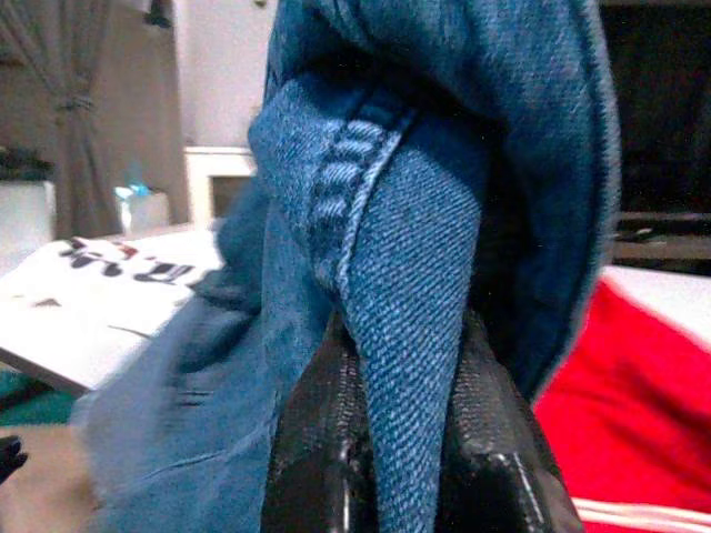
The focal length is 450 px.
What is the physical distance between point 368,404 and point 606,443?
275 millimetres

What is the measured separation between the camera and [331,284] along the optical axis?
69 mm

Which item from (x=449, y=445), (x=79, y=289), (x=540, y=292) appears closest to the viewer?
(x=449, y=445)

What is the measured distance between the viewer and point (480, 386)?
0.062m

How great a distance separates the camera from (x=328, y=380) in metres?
0.063

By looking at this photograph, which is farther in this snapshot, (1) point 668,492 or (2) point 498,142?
(1) point 668,492

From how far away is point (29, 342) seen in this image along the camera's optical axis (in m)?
0.442

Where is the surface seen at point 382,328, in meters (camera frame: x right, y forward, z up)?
(0.004, 0.061, -0.009)

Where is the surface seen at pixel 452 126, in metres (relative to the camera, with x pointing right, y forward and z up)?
(0.016, 0.073, 0.022)

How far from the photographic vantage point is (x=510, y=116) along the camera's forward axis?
6.6cm

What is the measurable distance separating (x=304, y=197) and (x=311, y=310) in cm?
4.1

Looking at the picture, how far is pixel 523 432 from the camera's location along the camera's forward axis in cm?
5.6

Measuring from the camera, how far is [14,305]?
1.762ft

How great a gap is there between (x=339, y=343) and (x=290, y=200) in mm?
28

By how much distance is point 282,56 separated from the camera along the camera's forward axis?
0.313ft

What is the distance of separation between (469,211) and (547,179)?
0.013 m

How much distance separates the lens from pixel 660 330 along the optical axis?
1.346 ft

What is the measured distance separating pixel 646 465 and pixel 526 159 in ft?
0.875

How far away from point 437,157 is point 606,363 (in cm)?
34.9

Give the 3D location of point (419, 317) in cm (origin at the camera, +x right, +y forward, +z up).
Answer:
(0.9, 6.2, -0.8)

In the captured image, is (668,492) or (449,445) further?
(668,492)

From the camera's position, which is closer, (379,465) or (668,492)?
(379,465)

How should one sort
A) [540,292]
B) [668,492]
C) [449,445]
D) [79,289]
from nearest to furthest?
[449,445], [540,292], [668,492], [79,289]
